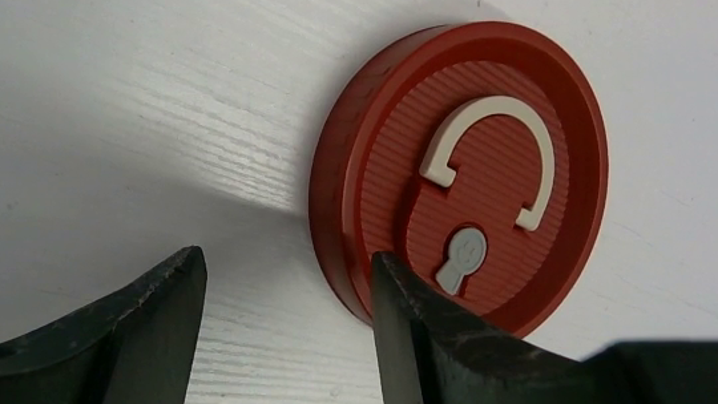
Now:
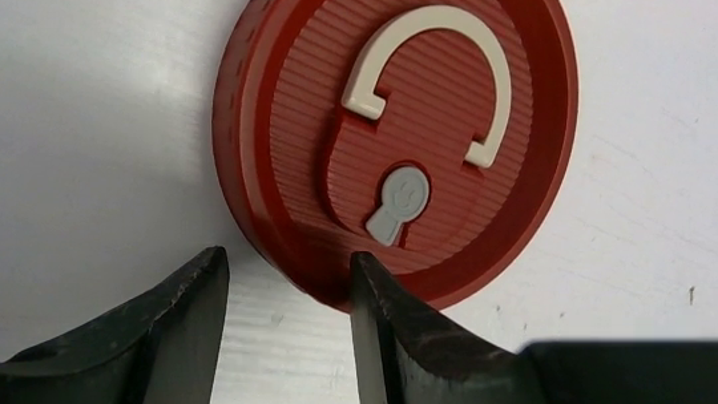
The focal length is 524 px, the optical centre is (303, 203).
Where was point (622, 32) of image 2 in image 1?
[625, 129]
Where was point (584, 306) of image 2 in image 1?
hidden
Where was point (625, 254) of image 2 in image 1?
[635, 319]
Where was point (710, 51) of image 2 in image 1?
[699, 139]
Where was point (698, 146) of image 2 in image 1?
[694, 221]
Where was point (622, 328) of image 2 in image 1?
hidden
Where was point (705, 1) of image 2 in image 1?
[692, 99]
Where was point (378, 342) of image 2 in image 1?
on the gripper
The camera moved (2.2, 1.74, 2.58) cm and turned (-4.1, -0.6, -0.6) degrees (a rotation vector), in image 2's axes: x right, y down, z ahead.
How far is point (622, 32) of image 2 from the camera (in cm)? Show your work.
Match in image 1: (625, 129)
Lens distortion: small
With the camera's turn undone = (625, 129) rotated by (4.1, 0.6, 0.6) degrees = (638, 93)
Disparity in y = 93 - 32 = 61 px
Pixels from centre = 93 - 203 = -110 px
Depth = (focal length × move down - pixels from centre × move ahead) / disparity = (524 × 1.74 - (-110) × 2.58) / 61 = (911.76 - (-283.8)) / 61 = 1195.56 / 61 = 19.6 cm
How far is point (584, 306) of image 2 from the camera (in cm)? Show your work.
Match in image 1: hidden, so can't triangulate
Depth by eye ≈ 21.9 cm
